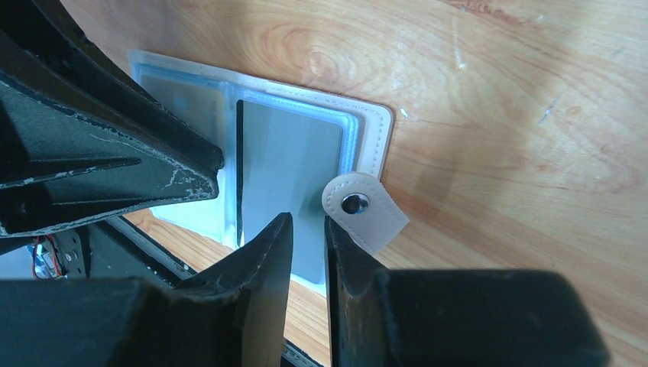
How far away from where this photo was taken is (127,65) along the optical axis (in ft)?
0.652

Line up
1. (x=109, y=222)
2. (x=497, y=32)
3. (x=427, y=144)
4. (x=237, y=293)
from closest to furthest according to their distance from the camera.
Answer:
1. (x=237, y=293)
2. (x=497, y=32)
3. (x=427, y=144)
4. (x=109, y=222)

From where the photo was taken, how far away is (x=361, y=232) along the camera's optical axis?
0.140 m

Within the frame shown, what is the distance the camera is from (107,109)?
124 millimetres

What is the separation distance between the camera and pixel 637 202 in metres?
0.099

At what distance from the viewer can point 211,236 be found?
7.90 inches

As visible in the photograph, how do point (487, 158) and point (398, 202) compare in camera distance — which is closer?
point (487, 158)

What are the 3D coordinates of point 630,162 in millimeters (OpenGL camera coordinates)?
(92, 6, -97)

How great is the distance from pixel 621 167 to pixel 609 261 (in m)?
0.033

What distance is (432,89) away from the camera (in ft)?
0.386

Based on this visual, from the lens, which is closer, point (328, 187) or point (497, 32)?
point (497, 32)

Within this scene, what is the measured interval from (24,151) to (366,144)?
0.128 metres

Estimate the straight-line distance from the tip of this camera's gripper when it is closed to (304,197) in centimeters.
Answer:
1.1

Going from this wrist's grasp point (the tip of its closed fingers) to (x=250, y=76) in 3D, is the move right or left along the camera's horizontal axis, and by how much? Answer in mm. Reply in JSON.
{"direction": "left", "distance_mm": 27}

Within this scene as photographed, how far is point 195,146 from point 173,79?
0.040m

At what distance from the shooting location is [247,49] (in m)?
0.151

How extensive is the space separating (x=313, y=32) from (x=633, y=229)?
0.425ft

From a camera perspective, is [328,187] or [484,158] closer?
[484,158]

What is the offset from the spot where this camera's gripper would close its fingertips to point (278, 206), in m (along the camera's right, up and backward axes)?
(-0.015, 0.006, -0.013)

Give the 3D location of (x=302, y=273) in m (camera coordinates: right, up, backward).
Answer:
(-0.010, -0.048, -0.172)

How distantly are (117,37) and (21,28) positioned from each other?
77 millimetres

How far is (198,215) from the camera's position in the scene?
199 millimetres

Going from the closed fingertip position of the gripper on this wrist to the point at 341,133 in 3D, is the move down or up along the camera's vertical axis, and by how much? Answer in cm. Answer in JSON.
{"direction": "up", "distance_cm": 3.8}

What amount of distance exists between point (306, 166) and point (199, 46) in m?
0.085

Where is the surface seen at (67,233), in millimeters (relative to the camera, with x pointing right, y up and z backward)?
(-243, -50, -312)

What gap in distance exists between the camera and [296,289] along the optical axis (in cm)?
18.8

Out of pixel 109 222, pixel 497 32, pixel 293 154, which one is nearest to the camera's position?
pixel 497 32
